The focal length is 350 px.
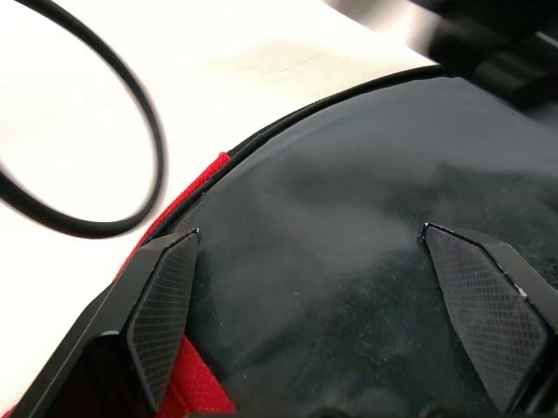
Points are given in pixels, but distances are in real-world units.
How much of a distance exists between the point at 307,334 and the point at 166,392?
0.04 m

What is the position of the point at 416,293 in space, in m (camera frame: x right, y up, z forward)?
(0.040, -0.024, 0.098)

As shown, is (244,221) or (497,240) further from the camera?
(244,221)

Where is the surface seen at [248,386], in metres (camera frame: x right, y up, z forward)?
(-0.007, -0.044, 0.085)

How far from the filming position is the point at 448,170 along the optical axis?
118 millimetres

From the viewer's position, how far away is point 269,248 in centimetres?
10.6

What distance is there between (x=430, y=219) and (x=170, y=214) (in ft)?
0.28

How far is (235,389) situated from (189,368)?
1.3 cm

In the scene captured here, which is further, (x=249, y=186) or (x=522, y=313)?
(x=249, y=186)

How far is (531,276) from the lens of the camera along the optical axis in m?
0.07

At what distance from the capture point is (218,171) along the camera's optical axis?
124 millimetres

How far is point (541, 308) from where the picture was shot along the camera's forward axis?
6.1 centimetres

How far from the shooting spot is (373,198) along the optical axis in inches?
4.55

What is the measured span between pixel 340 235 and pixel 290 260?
1.8cm

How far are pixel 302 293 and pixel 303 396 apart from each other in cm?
2.6

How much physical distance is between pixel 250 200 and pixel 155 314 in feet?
0.18

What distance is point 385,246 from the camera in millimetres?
107

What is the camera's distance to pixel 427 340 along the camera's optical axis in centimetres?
9.1

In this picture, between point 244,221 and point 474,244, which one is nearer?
point 474,244

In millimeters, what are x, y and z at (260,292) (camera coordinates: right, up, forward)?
(-4, -24, 99)

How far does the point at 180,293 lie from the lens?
85mm
